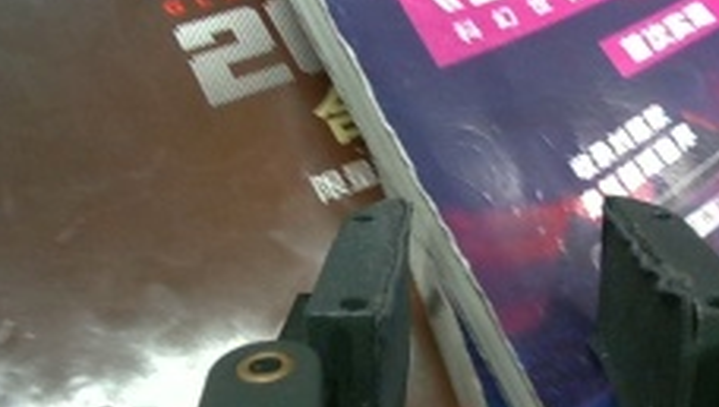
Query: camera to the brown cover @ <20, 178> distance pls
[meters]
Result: around 0.131 m
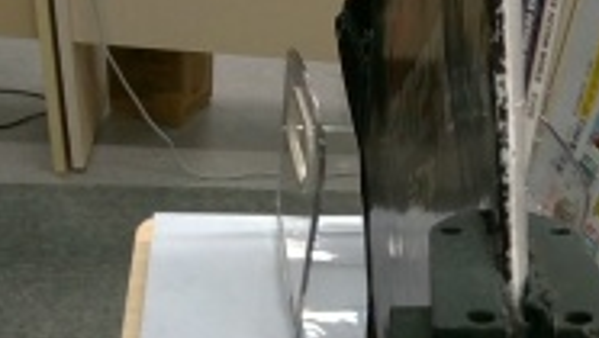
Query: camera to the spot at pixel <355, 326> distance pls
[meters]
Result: around 0.442 m
